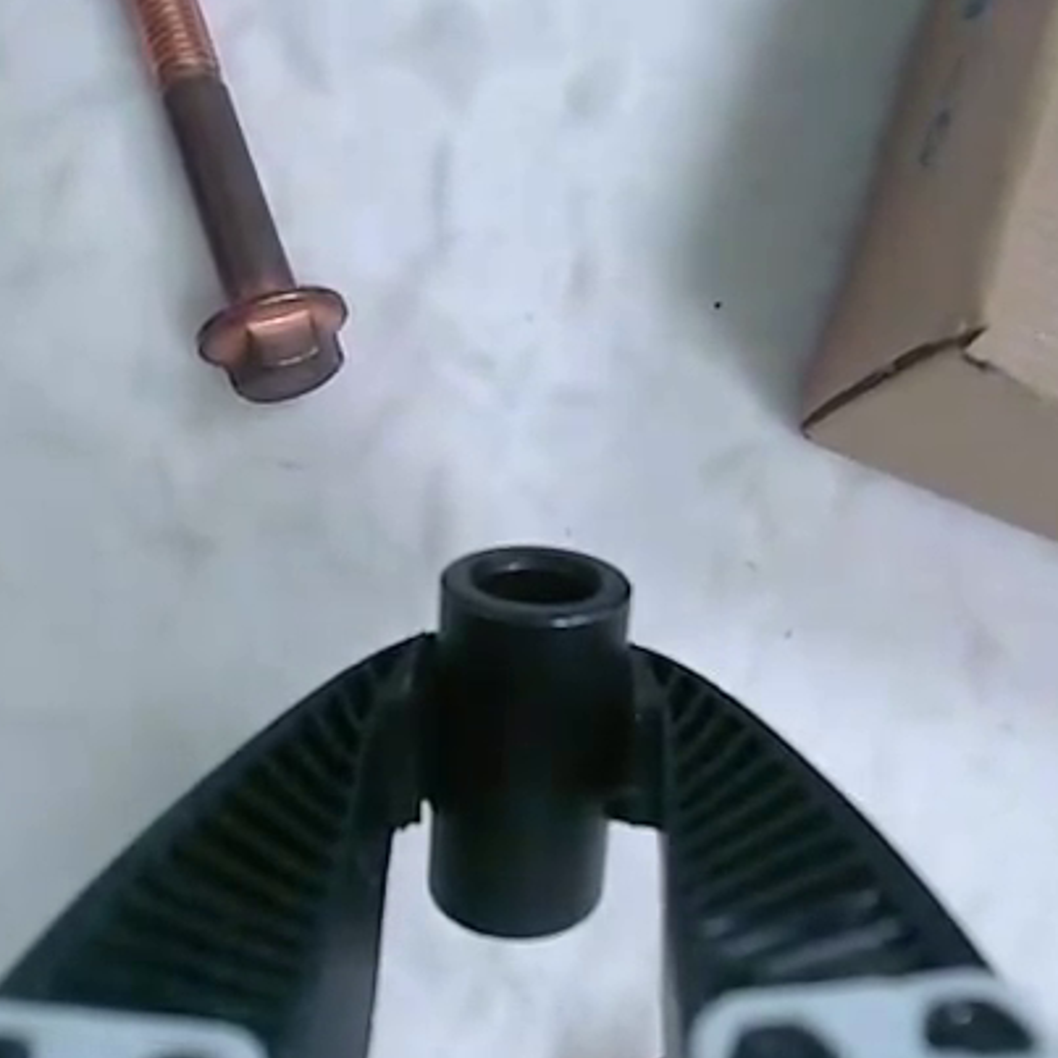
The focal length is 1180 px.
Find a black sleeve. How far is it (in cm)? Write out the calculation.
Location: (531, 749)
Opposite edges: (525, 547), (525, 935)
Apparent span = 935 - 547 = 388 px
True span ~ 4.2 cm
Depth = focal length * true span / apparent span = 1180 * 4.2 / 388 = 12.8 cm
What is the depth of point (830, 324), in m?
0.180
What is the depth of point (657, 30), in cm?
18.8
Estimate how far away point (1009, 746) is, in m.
0.176
